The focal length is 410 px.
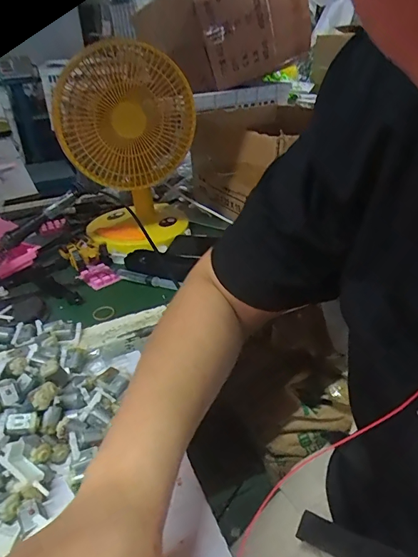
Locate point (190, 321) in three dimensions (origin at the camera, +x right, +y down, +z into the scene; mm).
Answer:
(-16, 38, 363)

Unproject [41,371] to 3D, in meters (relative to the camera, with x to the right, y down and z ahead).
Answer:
(-0.174, 0.097, 0.430)

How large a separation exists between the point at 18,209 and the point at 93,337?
1.955 feet

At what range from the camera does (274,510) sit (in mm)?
435

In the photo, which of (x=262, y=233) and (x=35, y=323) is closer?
(x=262, y=233)

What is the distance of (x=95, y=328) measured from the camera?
1.752 ft

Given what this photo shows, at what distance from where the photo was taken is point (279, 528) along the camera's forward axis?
39.8 cm

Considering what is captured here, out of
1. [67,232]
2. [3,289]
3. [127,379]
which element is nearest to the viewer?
[127,379]

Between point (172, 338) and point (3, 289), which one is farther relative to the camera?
point (3, 289)

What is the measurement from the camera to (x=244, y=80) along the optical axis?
1.338 m

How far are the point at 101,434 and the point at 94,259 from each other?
36.0 cm

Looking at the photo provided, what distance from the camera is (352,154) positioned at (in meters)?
0.252

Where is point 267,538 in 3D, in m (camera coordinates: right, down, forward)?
(0.055, 0.247, 0.393)

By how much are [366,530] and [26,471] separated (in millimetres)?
289

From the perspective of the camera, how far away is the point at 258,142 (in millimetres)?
696

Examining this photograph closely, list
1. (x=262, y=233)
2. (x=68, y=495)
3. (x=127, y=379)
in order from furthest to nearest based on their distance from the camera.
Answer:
(x=127, y=379) > (x=68, y=495) > (x=262, y=233)

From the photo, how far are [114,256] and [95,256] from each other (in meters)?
0.033

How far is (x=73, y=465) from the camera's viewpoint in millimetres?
369

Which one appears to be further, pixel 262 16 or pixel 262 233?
pixel 262 16

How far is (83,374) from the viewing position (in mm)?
473

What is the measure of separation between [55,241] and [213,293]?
1.617ft

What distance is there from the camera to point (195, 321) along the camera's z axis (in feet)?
1.189

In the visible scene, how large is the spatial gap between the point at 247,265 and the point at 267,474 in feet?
2.998
